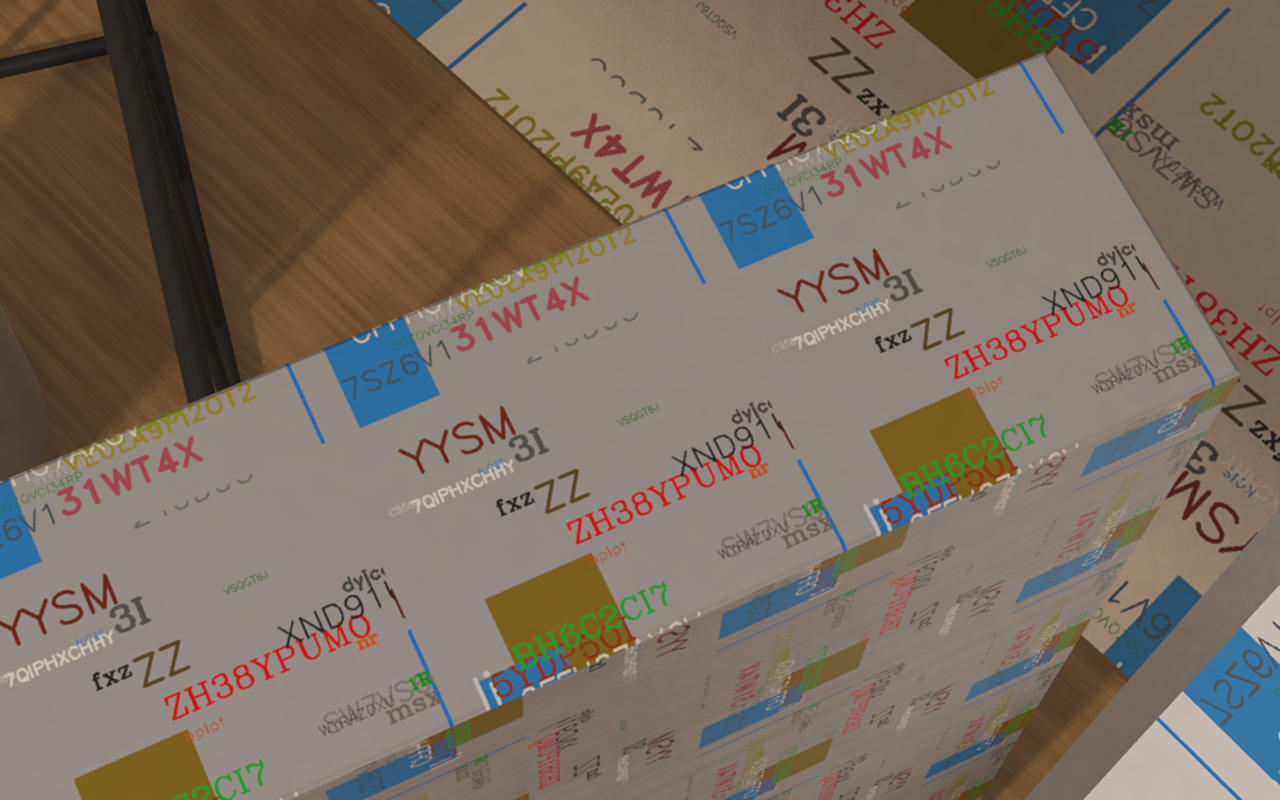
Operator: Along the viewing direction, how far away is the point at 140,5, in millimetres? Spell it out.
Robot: six hundred seventy-one millimetres
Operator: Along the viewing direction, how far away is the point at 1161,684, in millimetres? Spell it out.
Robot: four hundred eighty-five millimetres
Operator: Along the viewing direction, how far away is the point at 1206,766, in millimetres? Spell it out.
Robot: four hundred eighty-five millimetres
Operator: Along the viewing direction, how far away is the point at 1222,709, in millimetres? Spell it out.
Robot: four hundred seventy-five millimetres
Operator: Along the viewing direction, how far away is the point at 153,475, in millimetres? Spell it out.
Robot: three hundred thirty-eight millimetres
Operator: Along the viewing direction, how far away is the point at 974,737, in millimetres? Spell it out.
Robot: five hundred two millimetres
